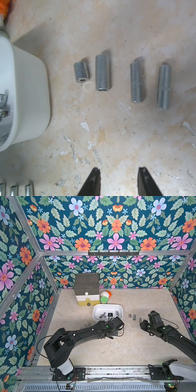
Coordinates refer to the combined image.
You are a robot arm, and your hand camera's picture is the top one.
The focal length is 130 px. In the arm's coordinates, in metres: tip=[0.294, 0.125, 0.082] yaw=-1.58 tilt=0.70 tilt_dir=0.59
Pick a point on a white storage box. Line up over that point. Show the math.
White storage box: at (34, 101)
Going straight down, the gripper lands at: (140, 150)
Error right in the image ≈ -0.154 m
Error up in the image ≈ 0.061 m
Image right, in the arm's axes = (cos(yaw), sin(yaw)) = (cos(-1.58), sin(-1.58)) = (-0.009, -1.000)
Image up, in the arm's axes = (-sin(yaw), cos(yaw)) = (1.000, -0.009)
Move = error right × image right + error up × image up = -0.154 × (-0.009, -1.000) + 0.061 × (1.000, -0.009) = (0.062, 0.153) m
New position = tip + move = (0.294, 0.125) + (0.062, 0.153) = (0.356, 0.278) m
Distance to move = √(0.062² + 0.153²) = 0.165 m
Lined up before moving (within 0.02 m)? 0.165 ≥ 0.02, so no
